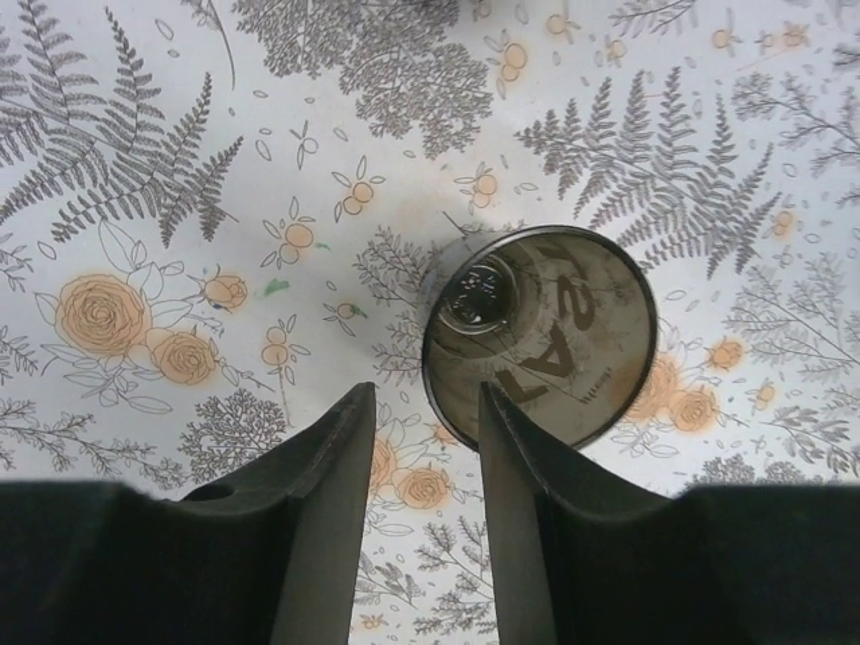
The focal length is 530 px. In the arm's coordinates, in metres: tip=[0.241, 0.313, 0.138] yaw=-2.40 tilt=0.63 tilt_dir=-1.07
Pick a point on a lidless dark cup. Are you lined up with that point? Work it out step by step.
Lidless dark cup: at (542, 312)
Where the gripper would land, going straight down: (385, 303)
Gap right in the picture ≈ 0.072 m
Gap up in the picture ≈ -0.001 m
Picture right, in the arm's axes = (cos(yaw), sin(yaw)) = (cos(-2.40), sin(-2.40)) = (-0.737, -0.675)
Picture up, in the arm's axes = (-sin(yaw), cos(yaw)) = (0.675, -0.737)
Move = gap right · picture right + gap up · picture up = 0.072 · (-0.737, -0.675) + (-0.001) · (0.675, -0.737) = (-0.054, -0.048) m
New position = tip + move = (0.241, 0.313) + (-0.054, -0.048) = (0.187, 0.265) m
Length of the move = √((-0.054)² + (-0.048)²) = 0.072 m
Lined up (within 0.02 m)? 0.072 ≥ 0.02, so no
